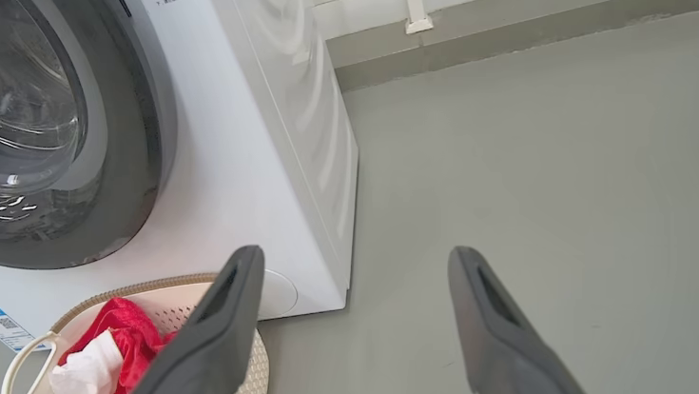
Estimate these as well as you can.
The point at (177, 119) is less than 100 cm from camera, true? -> Yes.
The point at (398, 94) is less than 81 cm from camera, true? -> No.
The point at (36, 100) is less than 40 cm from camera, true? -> No.
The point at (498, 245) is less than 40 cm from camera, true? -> No.
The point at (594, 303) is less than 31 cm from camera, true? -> No.
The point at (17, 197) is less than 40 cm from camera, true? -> No.
